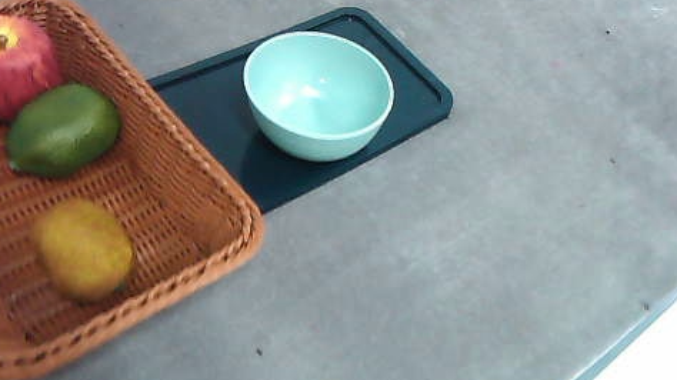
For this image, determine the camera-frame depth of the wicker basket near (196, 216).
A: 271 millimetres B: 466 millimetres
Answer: B
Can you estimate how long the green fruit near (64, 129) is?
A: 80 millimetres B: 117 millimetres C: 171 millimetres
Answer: A
